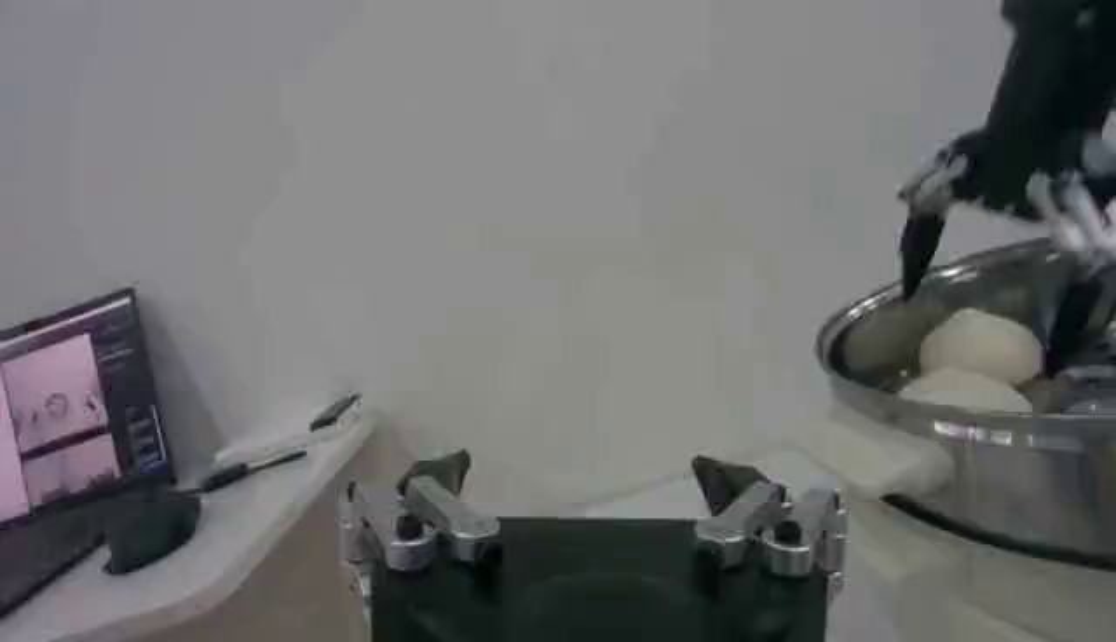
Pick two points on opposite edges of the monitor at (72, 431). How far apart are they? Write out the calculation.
Actual size ≈ 24.3 cm
Edges: (47, 318), (87, 497)
Size in the image = √((87 - 47)² + (497 - 318)²) = 183 px
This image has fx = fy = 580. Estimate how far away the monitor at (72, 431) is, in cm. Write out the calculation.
Distance from the camera = focal length × actual size / size in the image = 580 × 24.3 / 183 = 77.0 cm
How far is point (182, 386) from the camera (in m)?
0.78
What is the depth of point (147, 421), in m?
0.73
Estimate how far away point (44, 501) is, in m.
0.75
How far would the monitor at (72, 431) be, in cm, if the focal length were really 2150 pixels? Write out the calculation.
Distance from the camera = focal length × actual size / size in the image = 2150 × 24.3 / 183 = 285.5 cm
